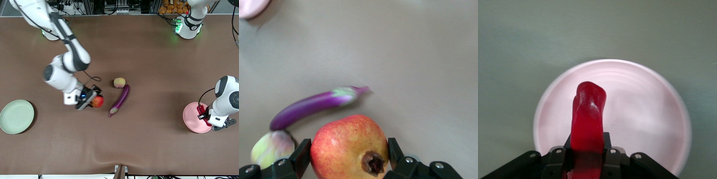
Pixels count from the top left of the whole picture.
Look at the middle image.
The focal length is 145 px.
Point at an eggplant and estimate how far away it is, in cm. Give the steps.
Position in the image: (313, 107)
Opposite edges: (270, 123), (365, 86)
Apparent size = sqrt((365 - 270)^2 + (123 - 86)^2) = 102 px
Physical size: about 23.2 cm
Distance = focal length * physical size / apparent size = 145 * 23.2 / 102 = 33.0 cm
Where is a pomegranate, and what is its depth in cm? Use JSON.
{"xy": [349, 148], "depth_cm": 11.7}
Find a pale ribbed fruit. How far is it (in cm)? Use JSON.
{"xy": [270, 148], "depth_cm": 27.4}
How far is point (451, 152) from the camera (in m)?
0.24
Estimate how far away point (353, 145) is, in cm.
11.9
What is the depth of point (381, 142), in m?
0.13
